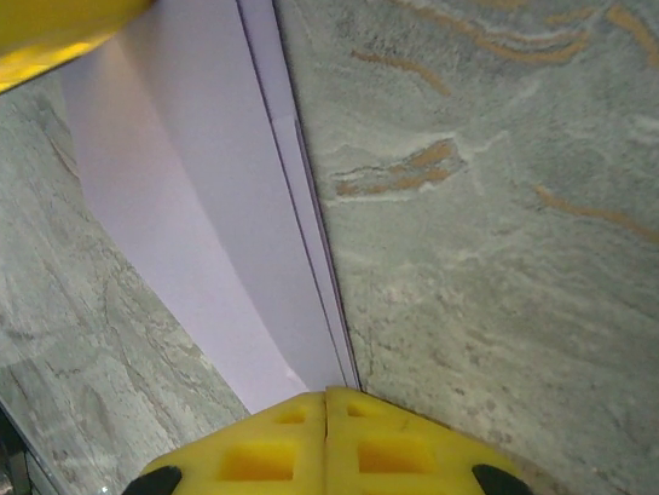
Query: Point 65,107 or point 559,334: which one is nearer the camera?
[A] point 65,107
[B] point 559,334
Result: [B]
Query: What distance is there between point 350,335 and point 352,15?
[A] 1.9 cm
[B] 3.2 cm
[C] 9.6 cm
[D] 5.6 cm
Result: [D]
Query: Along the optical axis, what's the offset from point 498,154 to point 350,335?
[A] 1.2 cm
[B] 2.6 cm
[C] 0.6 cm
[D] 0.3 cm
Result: [B]
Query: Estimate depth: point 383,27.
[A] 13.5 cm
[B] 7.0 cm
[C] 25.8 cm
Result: [B]
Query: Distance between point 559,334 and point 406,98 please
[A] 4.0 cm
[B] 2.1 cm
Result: [A]
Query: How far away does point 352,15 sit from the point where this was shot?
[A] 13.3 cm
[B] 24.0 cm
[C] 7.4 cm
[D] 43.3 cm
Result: [C]
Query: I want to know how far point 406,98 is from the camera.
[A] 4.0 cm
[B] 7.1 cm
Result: [B]
